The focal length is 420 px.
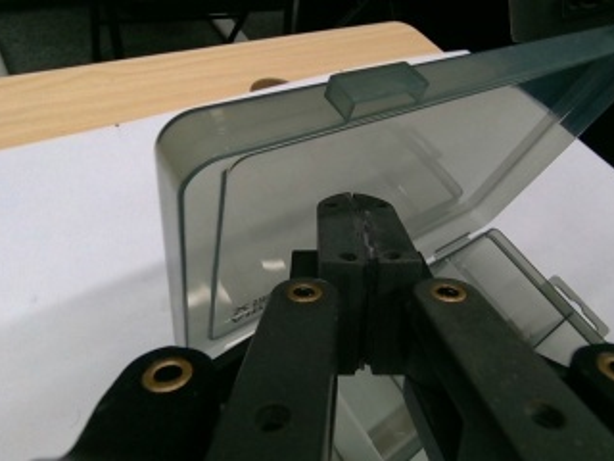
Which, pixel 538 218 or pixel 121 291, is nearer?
pixel 121 291

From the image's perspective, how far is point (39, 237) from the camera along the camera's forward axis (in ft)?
0.77

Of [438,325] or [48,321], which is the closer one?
[438,325]

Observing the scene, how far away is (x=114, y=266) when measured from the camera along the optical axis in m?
0.23

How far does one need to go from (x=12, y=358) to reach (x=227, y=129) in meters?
0.19

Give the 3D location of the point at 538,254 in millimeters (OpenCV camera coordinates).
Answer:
(173, 18, 304)

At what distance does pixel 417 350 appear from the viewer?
2.97 inches

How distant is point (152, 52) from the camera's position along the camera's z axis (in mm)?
1381

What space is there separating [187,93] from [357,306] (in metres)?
0.33

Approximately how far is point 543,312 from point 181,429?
0.24 meters

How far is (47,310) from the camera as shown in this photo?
0.695 ft

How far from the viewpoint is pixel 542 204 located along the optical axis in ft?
1.11

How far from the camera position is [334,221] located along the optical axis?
3.86 inches

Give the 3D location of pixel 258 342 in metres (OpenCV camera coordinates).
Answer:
(-0.007, 0.017, 0.063)

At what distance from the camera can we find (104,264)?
0.23m

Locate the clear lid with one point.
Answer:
(378, 164)

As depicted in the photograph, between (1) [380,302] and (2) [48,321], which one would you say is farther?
(2) [48,321]

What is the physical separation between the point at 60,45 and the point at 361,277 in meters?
1.54
